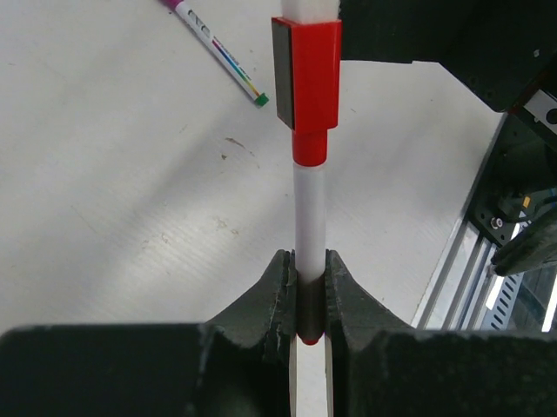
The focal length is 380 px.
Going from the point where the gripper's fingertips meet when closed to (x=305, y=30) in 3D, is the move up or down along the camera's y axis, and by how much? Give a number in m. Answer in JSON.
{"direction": "up", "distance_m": 0.054}

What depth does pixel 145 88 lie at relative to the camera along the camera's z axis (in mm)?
288

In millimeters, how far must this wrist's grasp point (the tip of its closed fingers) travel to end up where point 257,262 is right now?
155

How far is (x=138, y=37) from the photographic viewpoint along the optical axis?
292 millimetres

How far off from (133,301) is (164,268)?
28 mm

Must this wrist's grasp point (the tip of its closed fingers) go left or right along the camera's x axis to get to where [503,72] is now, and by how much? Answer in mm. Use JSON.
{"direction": "right", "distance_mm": 74}

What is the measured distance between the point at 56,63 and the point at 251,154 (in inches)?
5.67

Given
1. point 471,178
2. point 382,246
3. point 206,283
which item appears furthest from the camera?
point 471,178

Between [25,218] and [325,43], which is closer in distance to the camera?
[325,43]

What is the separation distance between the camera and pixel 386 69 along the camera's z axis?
39.1 centimetres

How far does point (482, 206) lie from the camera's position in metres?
0.408

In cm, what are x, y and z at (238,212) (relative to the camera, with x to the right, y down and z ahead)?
(-3.1, 0.3, 30.0)

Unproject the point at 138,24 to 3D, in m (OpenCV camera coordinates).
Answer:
(-0.104, -0.138, 0.294)

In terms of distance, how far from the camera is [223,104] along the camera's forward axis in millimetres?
310

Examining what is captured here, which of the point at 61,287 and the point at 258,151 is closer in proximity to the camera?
the point at 61,287

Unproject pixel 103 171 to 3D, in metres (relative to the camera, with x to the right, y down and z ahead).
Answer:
(-0.117, -0.025, 0.267)

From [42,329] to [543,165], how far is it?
0.469 metres

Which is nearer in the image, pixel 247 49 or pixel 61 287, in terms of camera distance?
pixel 61 287

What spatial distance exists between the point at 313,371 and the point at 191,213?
0.159 m

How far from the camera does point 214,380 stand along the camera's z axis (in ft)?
0.139

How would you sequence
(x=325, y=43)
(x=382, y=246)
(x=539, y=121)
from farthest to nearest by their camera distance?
(x=382, y=246) → (x=539, y=121) → (x=325, y=43)

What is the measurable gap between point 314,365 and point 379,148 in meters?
0.210

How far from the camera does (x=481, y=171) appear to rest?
0.426m

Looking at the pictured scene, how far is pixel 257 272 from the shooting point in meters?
0.298

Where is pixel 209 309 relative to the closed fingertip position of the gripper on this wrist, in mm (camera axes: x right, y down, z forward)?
(-63, 54, 130)

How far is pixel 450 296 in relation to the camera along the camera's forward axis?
37.9cm

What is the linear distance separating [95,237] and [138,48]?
0.143 metres
